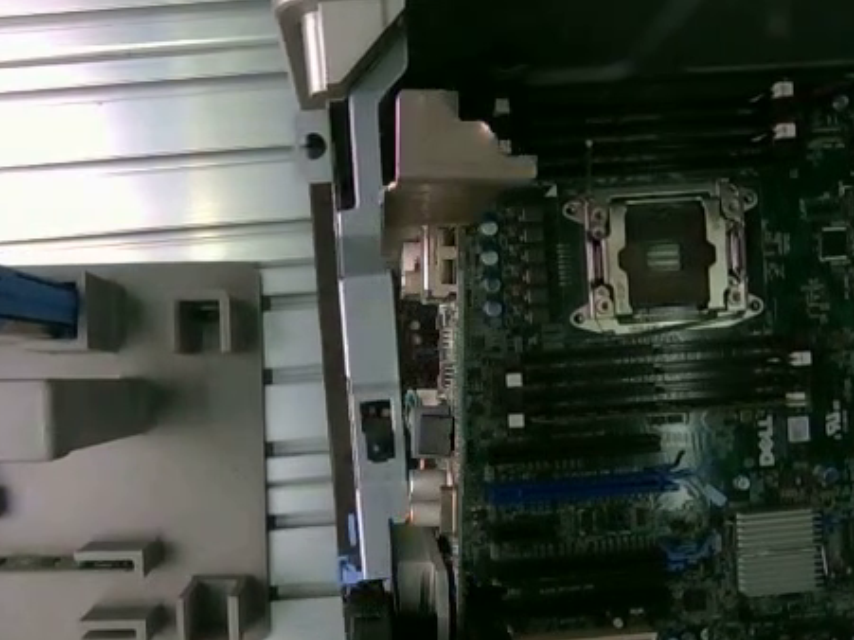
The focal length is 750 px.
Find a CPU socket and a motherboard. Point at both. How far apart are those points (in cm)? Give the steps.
CPU socket: at (665, 243), depth ≈ 38.3 cm
Motherboard: at (692, 389), depth ≈ 38.8 cm
Difference in the image plane ≈ 7.7 cm
Depth difference = 38.8 - 38.3 = 0.5 cm
Distance = √(difference in the image plane² + depth difference²) = √(7.7² + 0.5²) = 7.7 cm
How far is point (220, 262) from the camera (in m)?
0.40
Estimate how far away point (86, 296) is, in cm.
35.9
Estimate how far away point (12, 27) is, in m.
0.40
